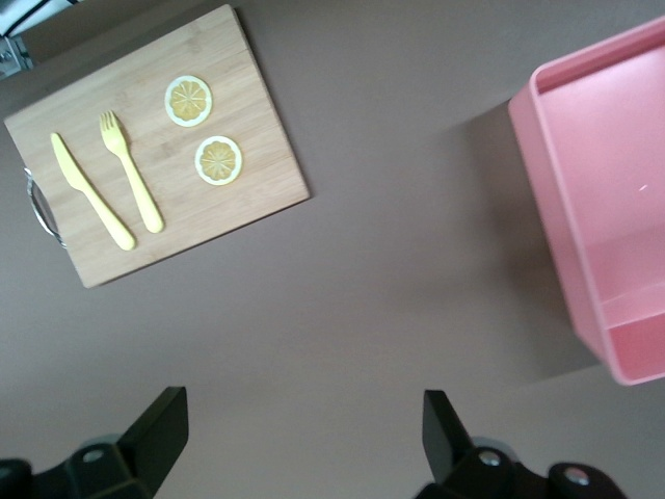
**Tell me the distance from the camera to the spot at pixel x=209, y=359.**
The depth of the spot at pixel x=209, y=359 is 55.2 cm.

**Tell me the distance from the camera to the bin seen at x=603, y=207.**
The depth of the bin seen at x=603, y=207 is 46.7 cm.

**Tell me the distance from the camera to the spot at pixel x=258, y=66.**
The depth of the spot at pixel x=258, y=66 is 48.1 cm.

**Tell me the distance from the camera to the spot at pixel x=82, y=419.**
The depth of the spot at pixel x=82, y=419 is 58.9 cm.

